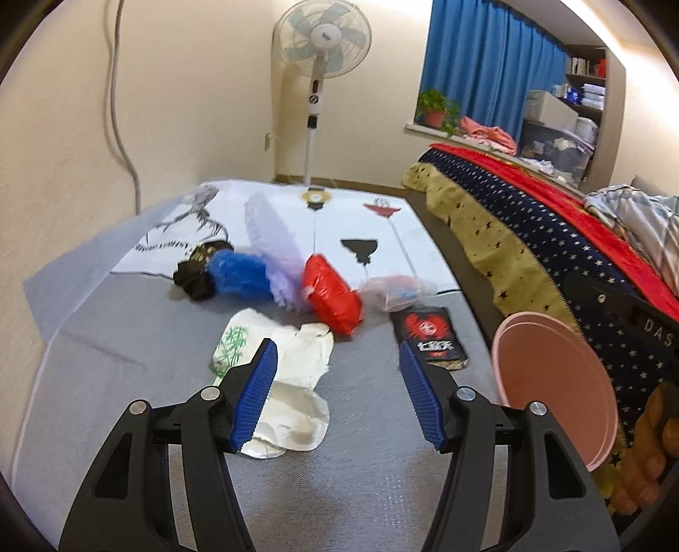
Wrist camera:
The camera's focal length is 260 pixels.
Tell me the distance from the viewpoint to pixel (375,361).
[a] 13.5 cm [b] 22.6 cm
[b] 22.6 cm
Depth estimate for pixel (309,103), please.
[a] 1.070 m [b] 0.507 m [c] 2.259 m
[a] 1.070 m
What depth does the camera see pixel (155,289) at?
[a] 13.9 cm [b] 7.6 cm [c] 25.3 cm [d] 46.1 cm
[c] 25.3 cm
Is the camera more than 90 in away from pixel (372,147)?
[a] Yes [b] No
[b] No
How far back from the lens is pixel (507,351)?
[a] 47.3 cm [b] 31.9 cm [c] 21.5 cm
[b] 31.9 cm
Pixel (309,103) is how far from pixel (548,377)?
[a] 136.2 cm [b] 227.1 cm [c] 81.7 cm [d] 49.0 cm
[a] 136.2 cm
